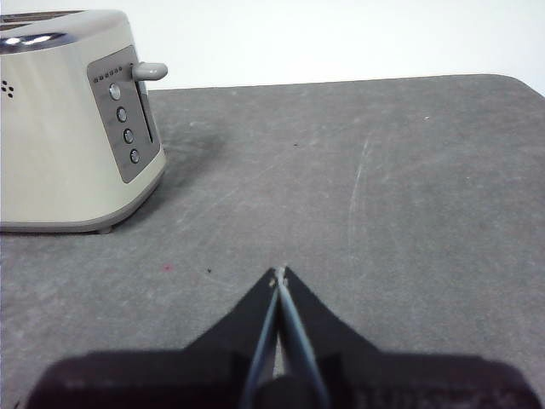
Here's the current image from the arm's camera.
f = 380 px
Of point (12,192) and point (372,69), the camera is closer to point (12,192).
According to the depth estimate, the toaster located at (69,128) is 305 millimetres from the camera.
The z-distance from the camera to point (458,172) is 413 millimetres.
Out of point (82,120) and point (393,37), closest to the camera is point (82,120).
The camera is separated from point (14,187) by 331 millimetres.
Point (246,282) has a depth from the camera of 300 millimetres.
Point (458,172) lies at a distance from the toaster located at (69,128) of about 375 millimetres.
